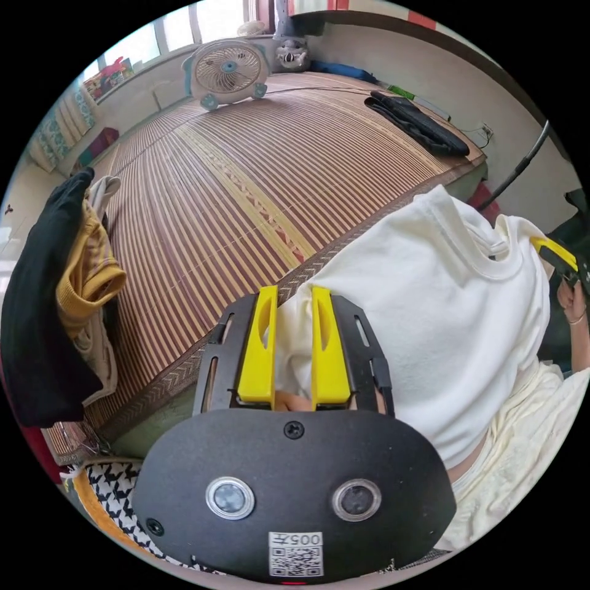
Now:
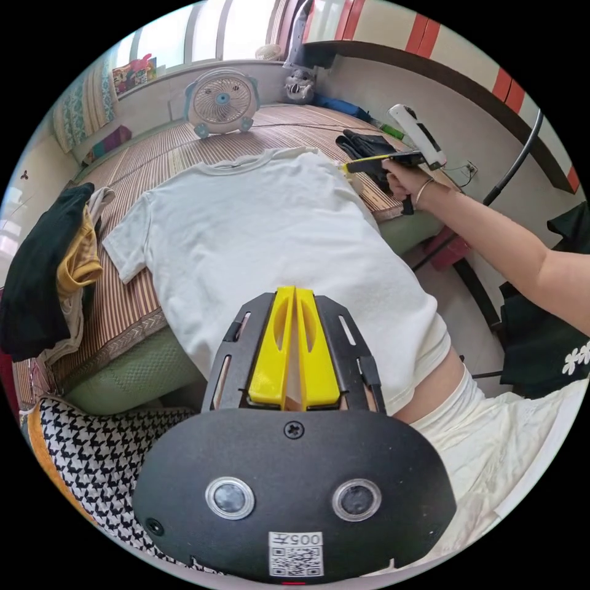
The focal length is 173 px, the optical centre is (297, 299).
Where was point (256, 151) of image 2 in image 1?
[287, 113]
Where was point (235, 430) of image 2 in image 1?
on the gripper
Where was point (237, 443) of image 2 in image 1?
on the gripper
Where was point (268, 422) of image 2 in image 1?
on the gripper
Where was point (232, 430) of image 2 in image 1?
on the gripper
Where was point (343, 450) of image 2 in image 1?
on the gripper
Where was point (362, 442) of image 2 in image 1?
on the gripper
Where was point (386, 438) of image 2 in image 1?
on the gripper
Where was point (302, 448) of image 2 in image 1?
on the gripper
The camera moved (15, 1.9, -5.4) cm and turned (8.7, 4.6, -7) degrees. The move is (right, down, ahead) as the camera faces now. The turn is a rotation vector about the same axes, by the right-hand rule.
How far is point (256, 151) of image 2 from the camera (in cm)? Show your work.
Same point in image 1: (287, 113)
Lens distortion: too large to triangulate
Estimated depth ~ 47.9 cm
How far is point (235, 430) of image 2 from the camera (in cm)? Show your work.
Same point in image 1: it moves with the camera, so can't triangulate
Estimated depth ~ 4.4 cm
